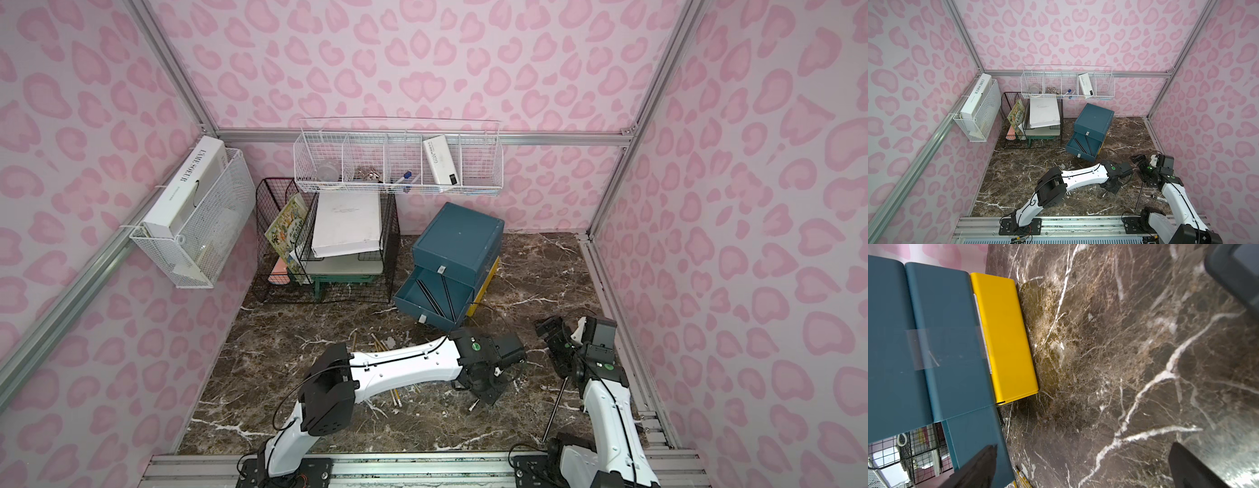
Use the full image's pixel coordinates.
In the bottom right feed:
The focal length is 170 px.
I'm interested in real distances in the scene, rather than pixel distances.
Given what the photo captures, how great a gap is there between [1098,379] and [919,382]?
8.42 inches

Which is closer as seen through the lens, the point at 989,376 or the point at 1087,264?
the point at 1087,264

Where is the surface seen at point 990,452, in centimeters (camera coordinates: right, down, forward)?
(-3.8, 4.2, 9.7)

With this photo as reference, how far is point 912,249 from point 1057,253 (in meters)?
0.380

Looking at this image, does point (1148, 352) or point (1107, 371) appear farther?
point (1107, 371)

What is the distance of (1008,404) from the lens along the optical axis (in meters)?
0.469

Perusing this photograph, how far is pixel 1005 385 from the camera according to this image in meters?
0.271

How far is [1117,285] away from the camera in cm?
16.8

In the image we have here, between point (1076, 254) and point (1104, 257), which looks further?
point (1076, 254)

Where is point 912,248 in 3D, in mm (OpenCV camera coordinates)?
(-332, -245, 398)

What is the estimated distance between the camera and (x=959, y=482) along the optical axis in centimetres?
7.6

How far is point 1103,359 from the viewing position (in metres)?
0.197

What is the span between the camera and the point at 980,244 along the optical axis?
1.446 feet

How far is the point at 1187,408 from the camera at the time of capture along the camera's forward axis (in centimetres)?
13.6

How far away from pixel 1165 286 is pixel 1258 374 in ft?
0.280

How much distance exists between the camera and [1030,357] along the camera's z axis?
0.310 m

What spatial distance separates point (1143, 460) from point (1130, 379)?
81mm
